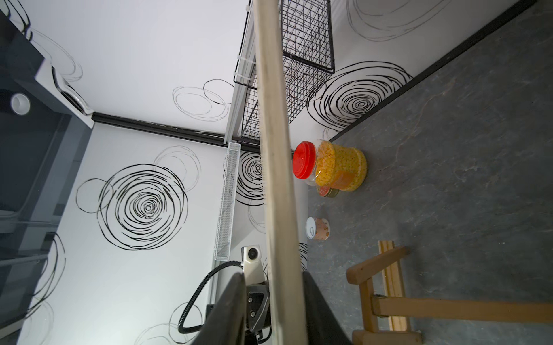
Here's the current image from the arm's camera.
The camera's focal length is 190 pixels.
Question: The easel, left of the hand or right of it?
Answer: right

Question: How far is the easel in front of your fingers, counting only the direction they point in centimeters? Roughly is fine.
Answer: roughly 9 centimeters

